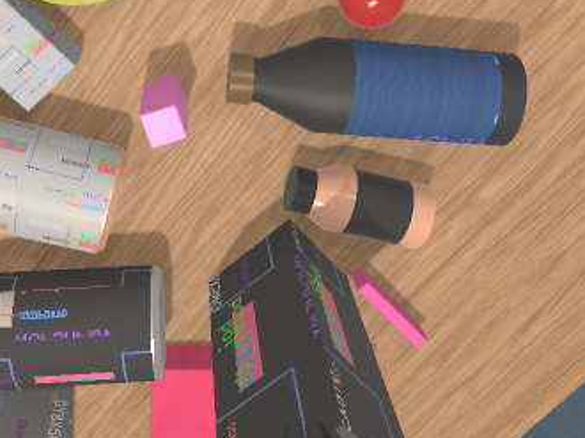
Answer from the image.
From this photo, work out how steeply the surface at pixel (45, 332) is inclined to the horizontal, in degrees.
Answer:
33
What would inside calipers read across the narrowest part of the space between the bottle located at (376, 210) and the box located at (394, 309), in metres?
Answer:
0.035
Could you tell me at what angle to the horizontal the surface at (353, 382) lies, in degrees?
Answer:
90
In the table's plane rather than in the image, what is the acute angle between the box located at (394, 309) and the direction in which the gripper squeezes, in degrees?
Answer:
49
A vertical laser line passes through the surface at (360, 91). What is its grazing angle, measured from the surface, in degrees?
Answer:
76
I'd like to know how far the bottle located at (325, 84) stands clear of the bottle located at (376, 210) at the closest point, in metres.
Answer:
0.027
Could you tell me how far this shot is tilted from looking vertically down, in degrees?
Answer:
30
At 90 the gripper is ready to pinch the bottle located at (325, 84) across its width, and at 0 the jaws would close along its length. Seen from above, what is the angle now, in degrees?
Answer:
7
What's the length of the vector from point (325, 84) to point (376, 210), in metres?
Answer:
0.096
